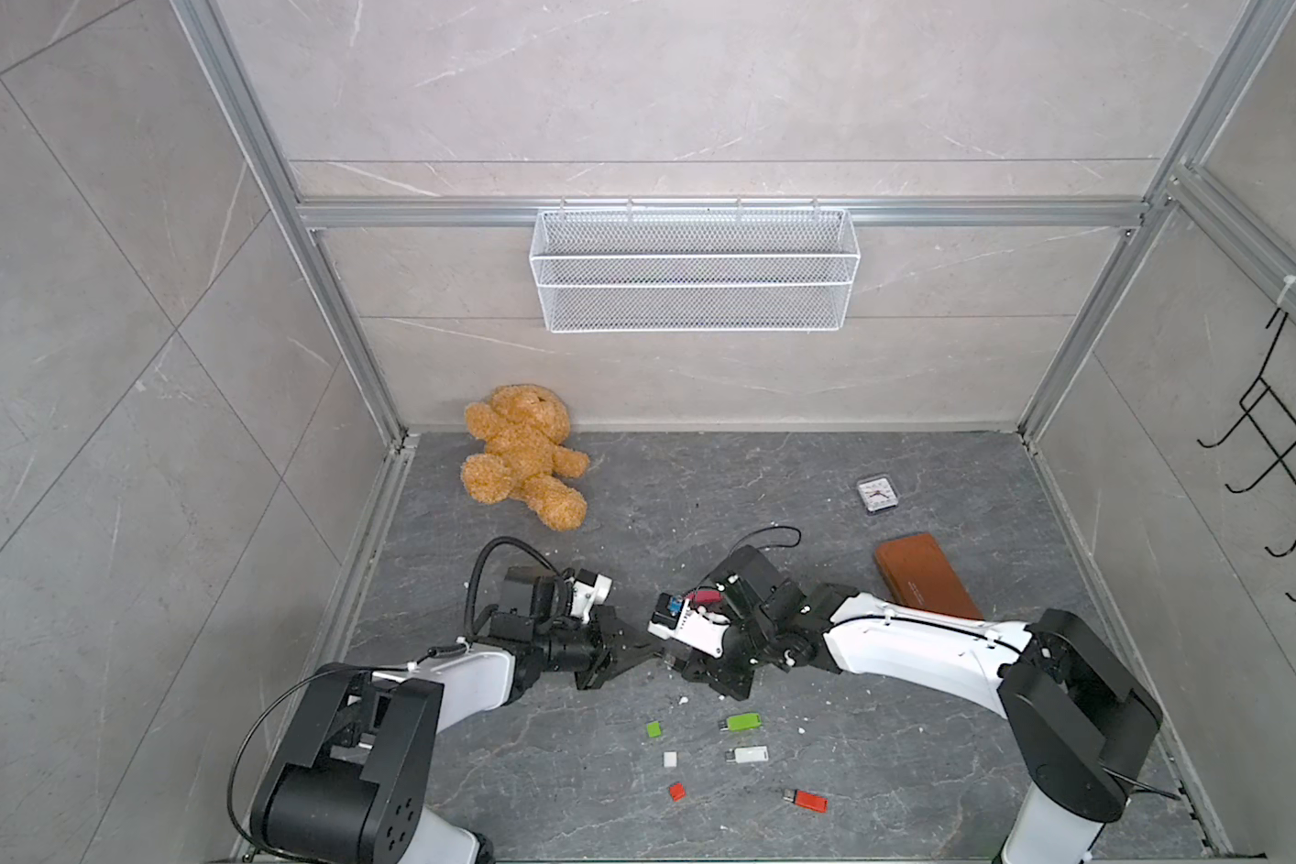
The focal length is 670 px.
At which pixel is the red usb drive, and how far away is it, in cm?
(811, 802), 82.1 cm
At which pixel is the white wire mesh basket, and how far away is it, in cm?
(581, 281), 95.4 cm
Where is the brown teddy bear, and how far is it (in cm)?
(523, 428), 111.3 cm
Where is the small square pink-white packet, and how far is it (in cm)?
(878, 493), 111.2 cm
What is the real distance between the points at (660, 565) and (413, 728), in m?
0.601
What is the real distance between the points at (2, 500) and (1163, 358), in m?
1.321
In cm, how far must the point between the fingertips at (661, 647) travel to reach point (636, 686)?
9.2
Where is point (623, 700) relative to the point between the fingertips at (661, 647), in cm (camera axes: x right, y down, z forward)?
-5.2, 8.1, 3.8
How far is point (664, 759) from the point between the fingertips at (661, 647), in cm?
14.1
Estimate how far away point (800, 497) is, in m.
1.137
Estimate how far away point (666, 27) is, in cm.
77.1
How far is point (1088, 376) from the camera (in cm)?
111.7
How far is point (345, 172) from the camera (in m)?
0.906
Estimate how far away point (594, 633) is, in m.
0.811
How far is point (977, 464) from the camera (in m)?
1.188
